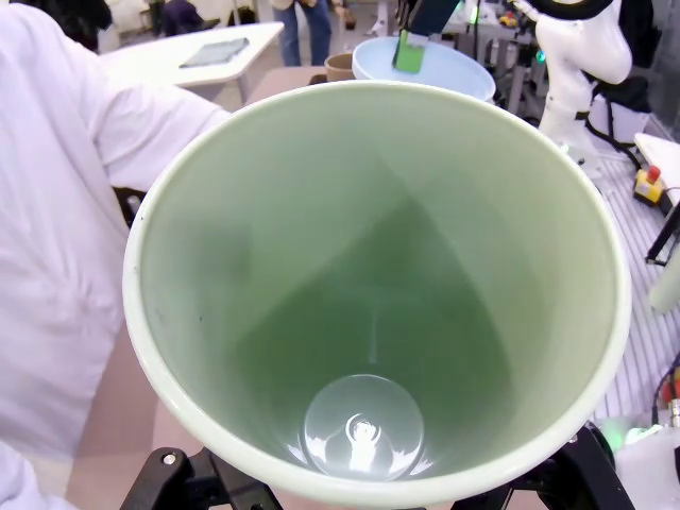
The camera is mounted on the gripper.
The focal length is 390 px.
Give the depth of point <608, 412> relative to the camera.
494 mm, roughly.

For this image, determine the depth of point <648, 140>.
904 mm or so.

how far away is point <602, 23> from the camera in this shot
Its depth is about 544 mm.

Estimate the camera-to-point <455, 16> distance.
About 1960 mm.

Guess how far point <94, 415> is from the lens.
Estimated at 390 mm.

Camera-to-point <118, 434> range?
Point <118, 434> sits about 377 mm away.

